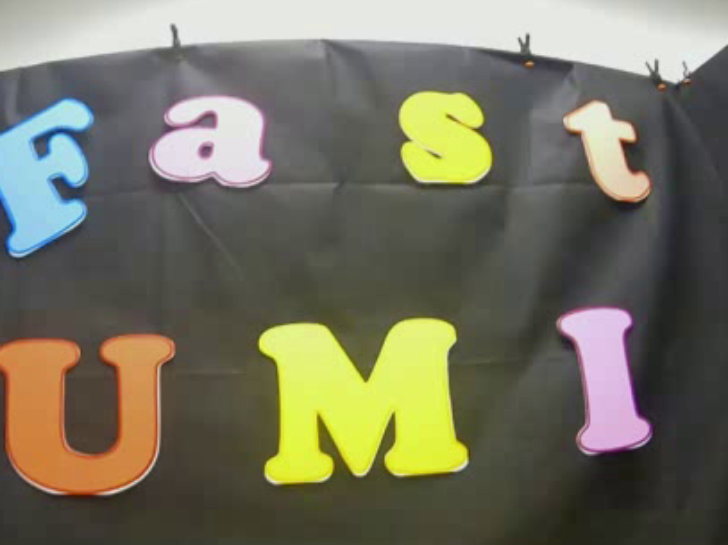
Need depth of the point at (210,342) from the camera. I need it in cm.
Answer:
94.3
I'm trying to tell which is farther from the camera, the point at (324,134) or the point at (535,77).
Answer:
point at (535,77)
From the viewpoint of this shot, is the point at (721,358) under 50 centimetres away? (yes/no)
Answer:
no
